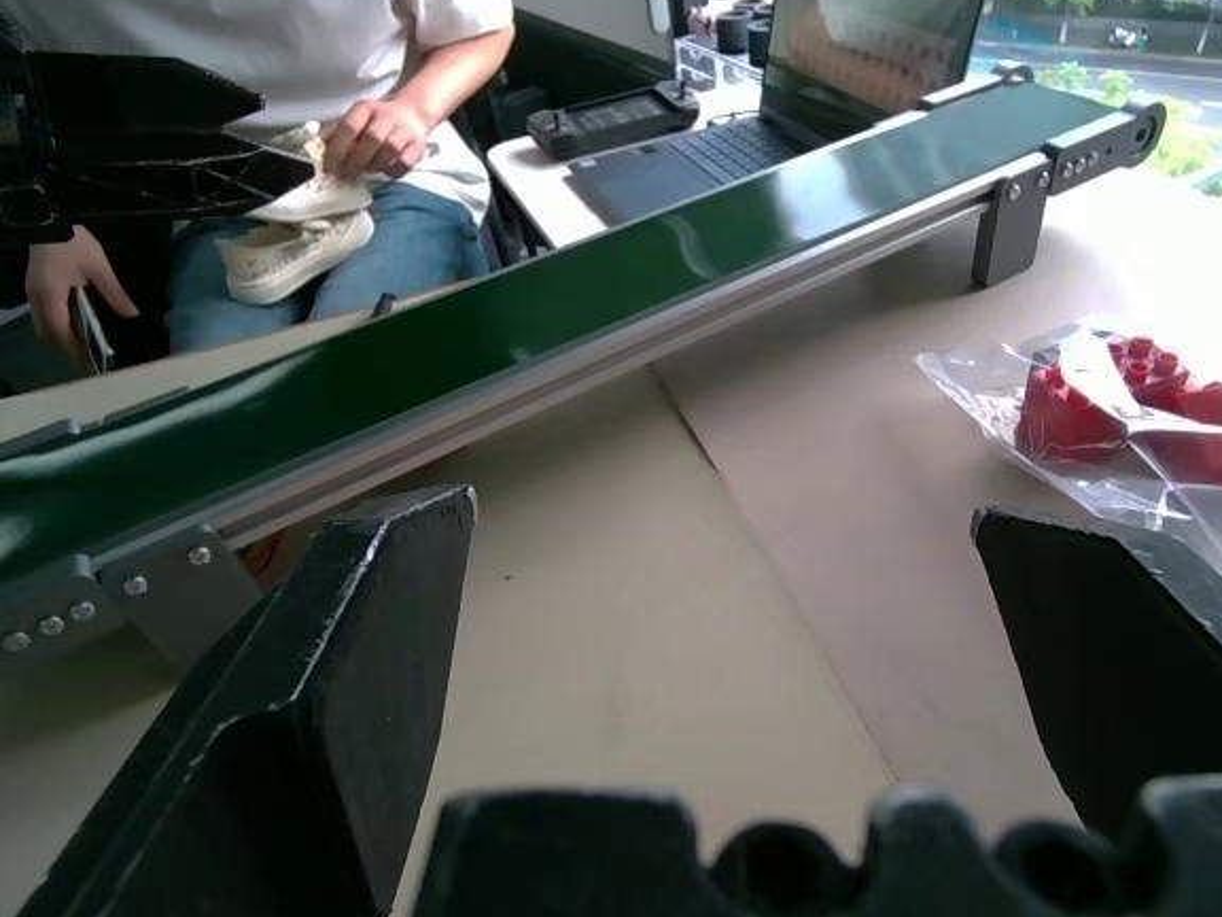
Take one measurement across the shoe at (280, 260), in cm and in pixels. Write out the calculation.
Real size: about 14.9 cm
Opposite edges: (227, 277), (373, 232)
Size in the image = sqrt((373 - 227)^2 + (277 - 232)^2) = 153 px
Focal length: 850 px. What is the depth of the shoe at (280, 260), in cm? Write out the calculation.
Depth = focal length * real size / size in the image = 850 * 14.9 / 153 = 82.8 cm
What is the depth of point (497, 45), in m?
0.951
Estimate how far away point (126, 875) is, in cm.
5.0
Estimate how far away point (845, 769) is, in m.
0.274
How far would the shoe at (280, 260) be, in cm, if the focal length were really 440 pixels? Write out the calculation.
Depth = focal length * real size / size in the image = 440 * 14.9 / 153 = 42.8 cm
